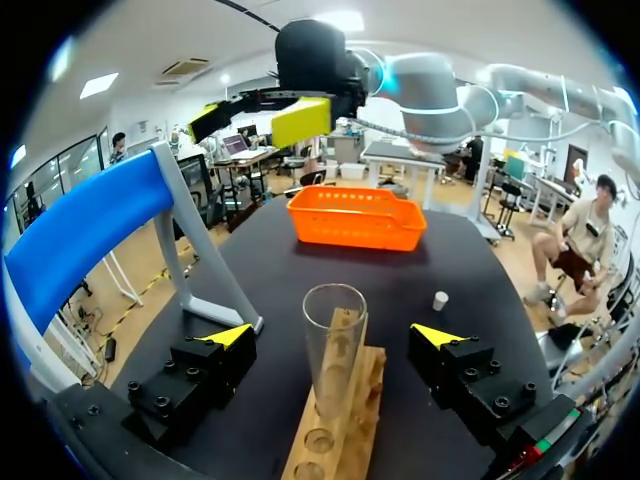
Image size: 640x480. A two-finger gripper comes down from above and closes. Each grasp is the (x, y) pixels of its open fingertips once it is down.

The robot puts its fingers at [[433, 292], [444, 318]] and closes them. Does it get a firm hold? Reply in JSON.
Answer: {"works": true}

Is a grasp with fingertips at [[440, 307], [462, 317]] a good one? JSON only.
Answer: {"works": false, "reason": "finger_hits_object"}

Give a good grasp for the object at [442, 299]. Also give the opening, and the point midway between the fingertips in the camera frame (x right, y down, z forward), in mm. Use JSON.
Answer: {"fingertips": [[426, 300], [448, 310]], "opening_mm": 42, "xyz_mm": [176, 91, 308]}

